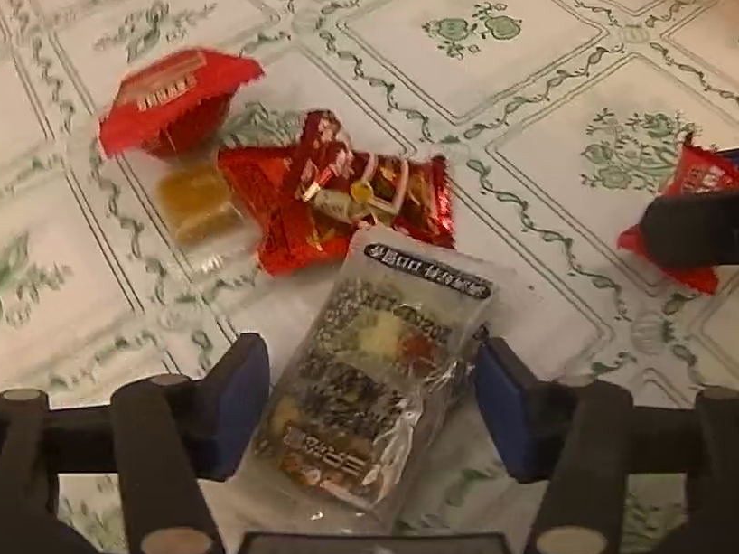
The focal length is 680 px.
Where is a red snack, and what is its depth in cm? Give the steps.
Position in the image: (173, 104)
Opposite edges: (101, 143), (255, 61)
Size in the image = sqrt((255 - 101)**2 + (143 - 61)**2) = 174 px
Actual size ~ 5.3 cm
Depth = focal length * actual size / size in the image = 680 * 5.3 / 174 = 20.7 cm
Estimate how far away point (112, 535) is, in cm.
14.6
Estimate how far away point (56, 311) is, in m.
0.19
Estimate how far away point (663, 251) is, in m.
0.17
